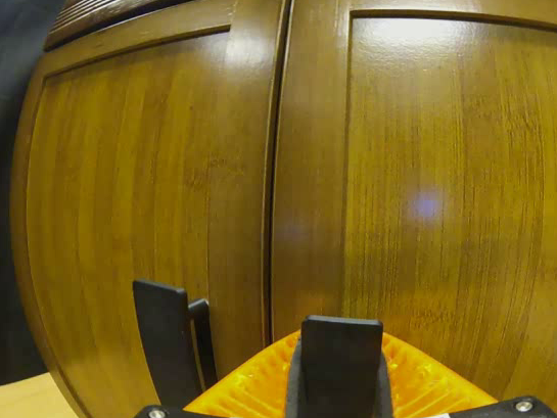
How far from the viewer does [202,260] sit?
183 millimetres

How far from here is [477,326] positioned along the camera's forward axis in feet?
0.425

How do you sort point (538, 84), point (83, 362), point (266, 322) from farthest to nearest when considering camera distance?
point (83, 362)
point (266, 322)
point (538, 84)

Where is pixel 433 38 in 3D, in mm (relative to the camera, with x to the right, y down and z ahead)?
(77, -98, 131)

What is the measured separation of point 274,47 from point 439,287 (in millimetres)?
168

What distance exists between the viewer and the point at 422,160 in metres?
0.138

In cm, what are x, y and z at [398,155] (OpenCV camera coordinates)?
(5.5, -2.8, 14.2)

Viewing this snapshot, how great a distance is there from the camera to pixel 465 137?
0.426ft

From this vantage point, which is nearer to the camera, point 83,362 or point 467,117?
point 467,117

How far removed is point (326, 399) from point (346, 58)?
0.184 meters

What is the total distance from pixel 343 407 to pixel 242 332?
7.8 centimetres

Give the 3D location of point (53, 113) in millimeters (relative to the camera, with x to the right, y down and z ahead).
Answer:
(-209, -89, 233)

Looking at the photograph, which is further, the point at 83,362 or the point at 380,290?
the point at 83,362

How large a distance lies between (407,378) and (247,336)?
100 millimetres

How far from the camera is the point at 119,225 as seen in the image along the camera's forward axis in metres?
0.205

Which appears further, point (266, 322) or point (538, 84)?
point (266, 322)

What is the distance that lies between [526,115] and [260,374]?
0.577ft

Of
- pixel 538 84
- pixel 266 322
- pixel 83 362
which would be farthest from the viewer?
pixel 83 362

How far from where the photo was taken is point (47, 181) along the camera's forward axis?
0.771 ft

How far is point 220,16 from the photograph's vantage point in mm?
175

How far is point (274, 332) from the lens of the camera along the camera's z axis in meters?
0.168

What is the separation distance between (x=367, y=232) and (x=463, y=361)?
0.095 meters

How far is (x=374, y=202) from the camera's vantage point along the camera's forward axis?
0.481 feet
